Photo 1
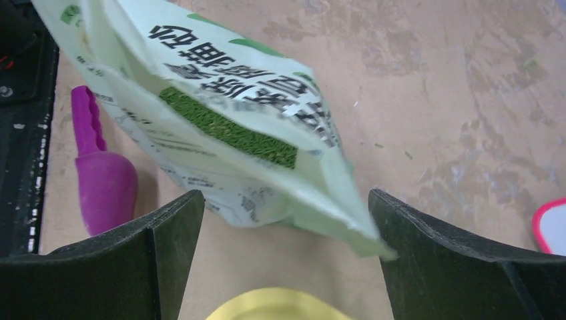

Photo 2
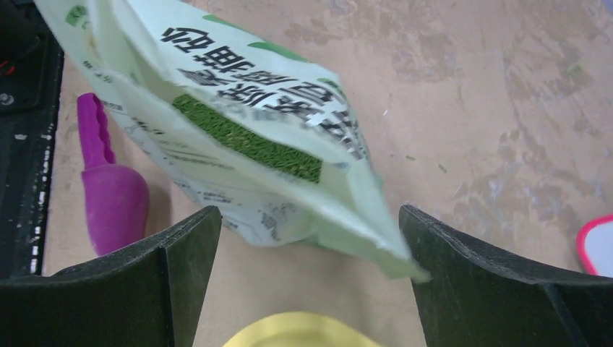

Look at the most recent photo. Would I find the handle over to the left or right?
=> left
